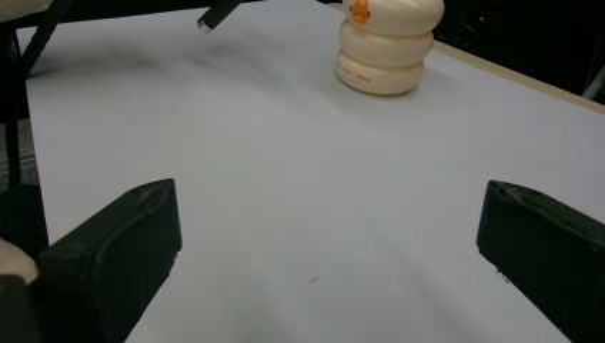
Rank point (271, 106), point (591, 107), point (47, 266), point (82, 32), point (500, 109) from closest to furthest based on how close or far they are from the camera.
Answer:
point (47, 266) < point (271, 106) < point (500, 109) < point (591, 107) < point (82, 32)

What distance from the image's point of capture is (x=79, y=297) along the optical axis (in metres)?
0.054

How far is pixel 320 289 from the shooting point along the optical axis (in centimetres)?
17.6

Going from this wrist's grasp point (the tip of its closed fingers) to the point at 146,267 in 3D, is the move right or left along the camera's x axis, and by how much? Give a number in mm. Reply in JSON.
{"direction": "left", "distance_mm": 45}

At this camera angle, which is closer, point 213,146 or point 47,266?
point 47,266

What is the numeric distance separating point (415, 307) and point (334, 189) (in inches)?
3.84

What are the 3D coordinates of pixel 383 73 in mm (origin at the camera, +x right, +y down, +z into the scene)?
(85, -102, 325)

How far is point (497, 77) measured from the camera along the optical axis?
1.326 ft

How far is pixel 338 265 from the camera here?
18.8 centimetres

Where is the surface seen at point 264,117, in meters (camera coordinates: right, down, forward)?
(-0.036, -0.052, 0.303)

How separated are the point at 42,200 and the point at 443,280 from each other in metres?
0.283

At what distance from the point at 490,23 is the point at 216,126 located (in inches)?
78.58

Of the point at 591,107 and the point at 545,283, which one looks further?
the point at 591,107

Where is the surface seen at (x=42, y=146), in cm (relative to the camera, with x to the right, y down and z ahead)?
(-21.5, -2.0, 25.5)

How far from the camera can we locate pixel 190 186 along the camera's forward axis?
230 mm

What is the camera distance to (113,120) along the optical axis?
0.941 feet

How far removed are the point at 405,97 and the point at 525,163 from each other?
13.5 cm

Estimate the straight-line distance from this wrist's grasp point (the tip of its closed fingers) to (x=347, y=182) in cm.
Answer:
13.2

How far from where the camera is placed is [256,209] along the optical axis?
0.217 m

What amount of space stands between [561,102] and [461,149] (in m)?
0.186

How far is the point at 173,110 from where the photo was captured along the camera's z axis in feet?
0.999

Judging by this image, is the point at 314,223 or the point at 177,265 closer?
the point at 177,265

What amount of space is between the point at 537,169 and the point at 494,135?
0.170 ft

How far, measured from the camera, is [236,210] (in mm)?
215

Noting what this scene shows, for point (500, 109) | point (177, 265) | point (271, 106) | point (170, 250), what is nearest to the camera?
point (170, 250)

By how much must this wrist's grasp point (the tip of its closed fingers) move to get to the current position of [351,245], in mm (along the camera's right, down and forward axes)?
(23, 41, 86)

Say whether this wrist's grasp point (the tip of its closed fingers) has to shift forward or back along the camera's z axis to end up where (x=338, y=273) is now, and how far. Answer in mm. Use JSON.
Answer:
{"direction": "forward", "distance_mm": 71}
